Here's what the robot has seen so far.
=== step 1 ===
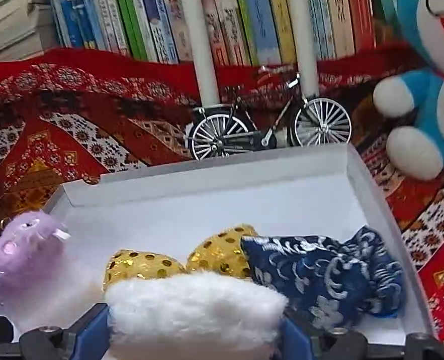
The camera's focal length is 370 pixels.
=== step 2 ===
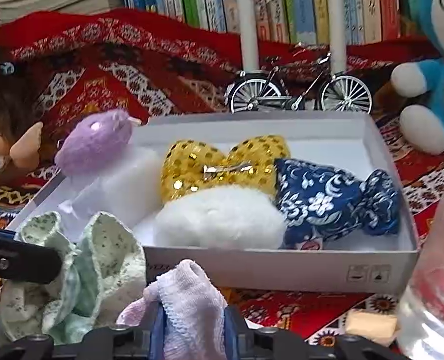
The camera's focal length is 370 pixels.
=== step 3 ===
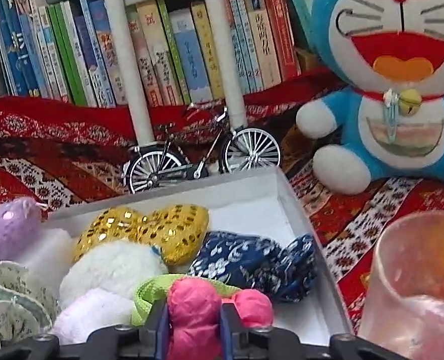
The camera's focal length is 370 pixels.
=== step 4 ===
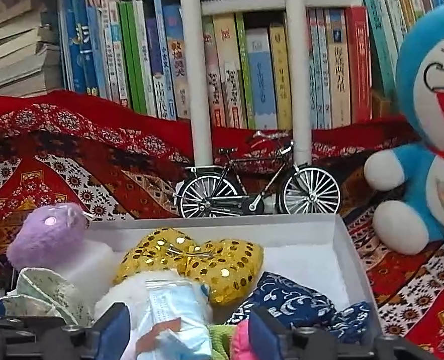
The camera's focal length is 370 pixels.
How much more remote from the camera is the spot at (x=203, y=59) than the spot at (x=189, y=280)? 13.6 cm
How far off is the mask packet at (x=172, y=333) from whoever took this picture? 16.1 cm
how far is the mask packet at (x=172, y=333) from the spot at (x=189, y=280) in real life 8.9 cm
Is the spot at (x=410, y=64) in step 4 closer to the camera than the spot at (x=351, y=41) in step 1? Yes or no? Yes
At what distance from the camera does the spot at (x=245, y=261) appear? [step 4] 28.4 cm
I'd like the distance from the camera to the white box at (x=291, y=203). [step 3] 31.8 cm
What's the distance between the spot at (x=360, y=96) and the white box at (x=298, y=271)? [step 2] 29.1 cm
